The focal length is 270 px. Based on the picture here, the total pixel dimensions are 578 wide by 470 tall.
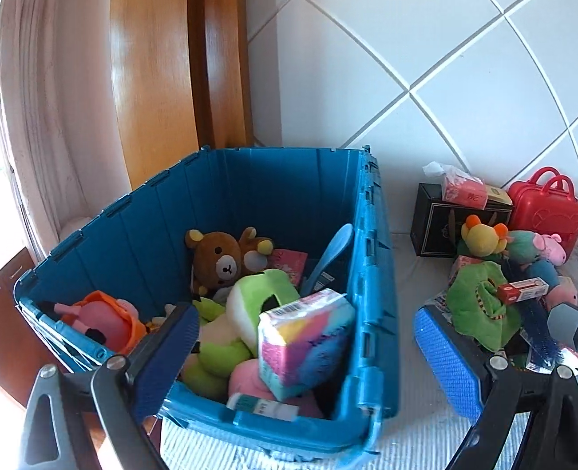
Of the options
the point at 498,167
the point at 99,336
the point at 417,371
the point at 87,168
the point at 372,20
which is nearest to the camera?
the point at 99,336

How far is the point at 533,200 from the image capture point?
0.499 meters

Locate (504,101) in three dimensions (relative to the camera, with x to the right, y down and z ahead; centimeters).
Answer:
(60.3, -37.5, 51.6)

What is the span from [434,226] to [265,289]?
0.524 meters

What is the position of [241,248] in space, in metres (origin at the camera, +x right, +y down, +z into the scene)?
(-0.099, 0.029, 0.559)

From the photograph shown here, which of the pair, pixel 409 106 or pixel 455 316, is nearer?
pixel 455 316

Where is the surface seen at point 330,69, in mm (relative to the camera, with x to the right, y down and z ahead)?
(104, -435, 617)

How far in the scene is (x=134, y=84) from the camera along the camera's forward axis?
0.587m

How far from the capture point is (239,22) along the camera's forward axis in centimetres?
51.3

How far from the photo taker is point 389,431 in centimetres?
32.5

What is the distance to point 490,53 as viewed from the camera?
45.9cm

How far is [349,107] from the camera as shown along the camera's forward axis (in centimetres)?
66.1

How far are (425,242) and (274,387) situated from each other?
0.608 meters

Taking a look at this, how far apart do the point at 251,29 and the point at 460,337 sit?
811 mm

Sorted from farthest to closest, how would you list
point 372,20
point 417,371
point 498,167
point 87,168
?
point 87,168
point 498,167
point 372,20
point 417,371

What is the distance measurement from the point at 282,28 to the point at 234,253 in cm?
59.6

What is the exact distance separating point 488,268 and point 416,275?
0.193 m

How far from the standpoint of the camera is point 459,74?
0.527 m

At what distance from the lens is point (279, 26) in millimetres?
576

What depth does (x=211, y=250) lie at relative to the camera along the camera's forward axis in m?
0.525

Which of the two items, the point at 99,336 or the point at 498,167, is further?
the point at 498,167

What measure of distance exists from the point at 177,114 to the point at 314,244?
1.628 feet
